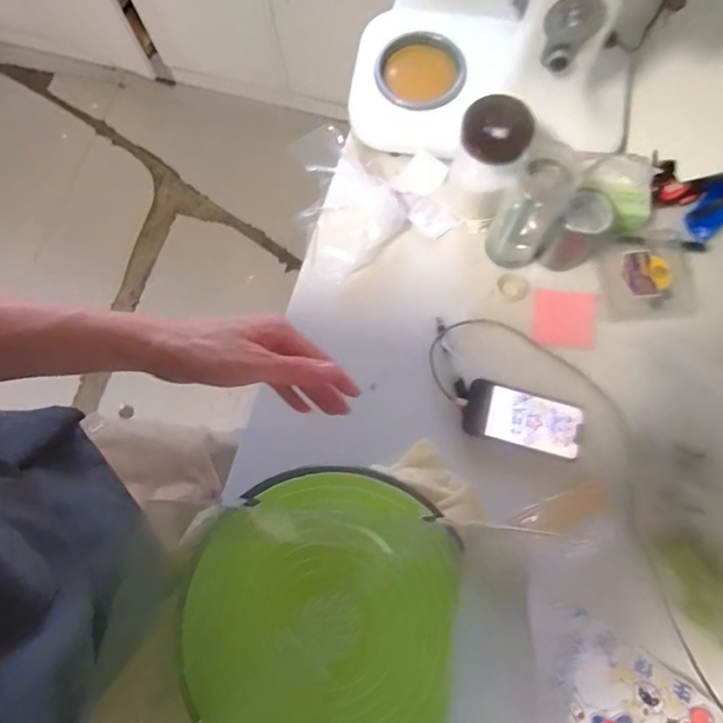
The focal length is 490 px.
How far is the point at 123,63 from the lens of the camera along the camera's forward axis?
1.67 metres

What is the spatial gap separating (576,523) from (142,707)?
0.52m

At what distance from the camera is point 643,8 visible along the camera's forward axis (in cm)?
76.8

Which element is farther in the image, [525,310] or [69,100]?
[69,100]

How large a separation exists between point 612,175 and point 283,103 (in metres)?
1.31

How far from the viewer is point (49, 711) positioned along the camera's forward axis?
22.6 cm

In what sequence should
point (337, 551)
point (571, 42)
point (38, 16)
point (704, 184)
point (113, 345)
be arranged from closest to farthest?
point (113, 345) < point (337, 551) < point (571, 42) < point (704, 184) < point (38, 16)

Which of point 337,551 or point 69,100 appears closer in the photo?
point 337,551

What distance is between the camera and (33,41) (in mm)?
1617

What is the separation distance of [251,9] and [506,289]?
1208 millimetres

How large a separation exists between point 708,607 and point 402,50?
825 mm

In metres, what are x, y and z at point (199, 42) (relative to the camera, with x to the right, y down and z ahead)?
(-0.496, -0.978, 1.489)

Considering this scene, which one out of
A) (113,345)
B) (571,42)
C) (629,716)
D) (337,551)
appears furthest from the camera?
(571,42)

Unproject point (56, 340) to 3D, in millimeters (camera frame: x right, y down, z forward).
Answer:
(-204, -14, 326)

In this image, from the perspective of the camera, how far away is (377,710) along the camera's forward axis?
43.6cm

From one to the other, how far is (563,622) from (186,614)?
412 millimetres

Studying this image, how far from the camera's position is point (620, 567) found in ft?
1.81

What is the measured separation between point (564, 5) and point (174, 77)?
59.20 inches

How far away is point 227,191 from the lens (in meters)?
1.85

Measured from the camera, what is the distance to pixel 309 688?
44.3 cm

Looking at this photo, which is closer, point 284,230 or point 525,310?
point 525,310

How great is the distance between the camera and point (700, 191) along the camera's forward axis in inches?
25.95

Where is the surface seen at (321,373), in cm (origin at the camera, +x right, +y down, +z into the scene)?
(-3.1, 0.9, 37.4)
